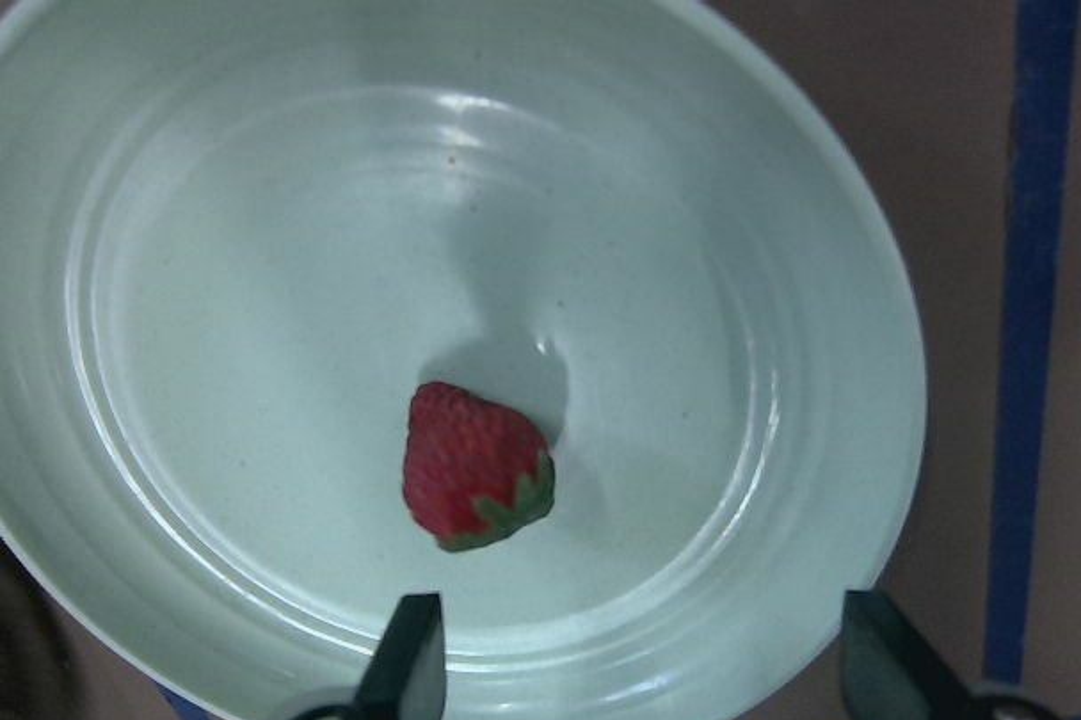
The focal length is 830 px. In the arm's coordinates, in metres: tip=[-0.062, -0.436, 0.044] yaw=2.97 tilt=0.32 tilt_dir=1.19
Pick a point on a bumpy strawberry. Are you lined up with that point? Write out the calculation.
Bumpy strawberry: pixel (475, 463)
Going straight down, the gripper lands at: (647, 504)
Offset right in the picture ~ -0.035 m
Offset up in the picture ~ 0.021 m
Picture right, in the arm's axes = (cos(yaw), sin(yaw)) = (cos(2.97), sin(2.97)) = (-0.985, 0.171)
Picture up, in the arm's axes = (-sin(yaw), cos(yaw)) = (-0.171, -0.985)
Move = offset right * picture right + offset up * picture up = -0.035 * (-0.985, 0.171) + 0.021 * (-0.171, -0.985) = (0.031, -0.027) m
New position = tip + move = (-0.062, -0.436) + (0.031, -0.027) = (-0.031, -0.463) m
Distance to move = sqrt(0.031**2 + (-0.027)**2) = 0.041 m
Lined up (within 0.02 m)? 0.041 >= 0.02, so no
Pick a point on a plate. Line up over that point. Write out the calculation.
Plate: pixel (281, 214)
Going straight down, the gripper lands at: (647, 504)
Offset right in the picture ~ -0.073 m
Offset up in the picture ~ 0.069 m
Picture right, in the arm's axes = (cos(yaw), sin(yaw)) = (cos(2.97), sin(2.97)) = (-0.985, 0.171)
Picture up, in the arm's axes = (-sin(yaw), cos(yaw)) = (-0.171, -0.985)
Move = offset right * picture right + offset up * picture up = -0.073 * (-0.985, 0.171) + 0.069 * (-0.171, -0.985) = (0.060, -0.080) m
New position = tip + move = (-0.062, -0.436) + (0.060, -0.080) = (-0.002, -0.516) m
Distance to move = sqrt(0.060**2 + (-0.080)**2) = 0.100 m
Lined up before the move (within 0.02 m)? 0.100 >= 0.02, so no
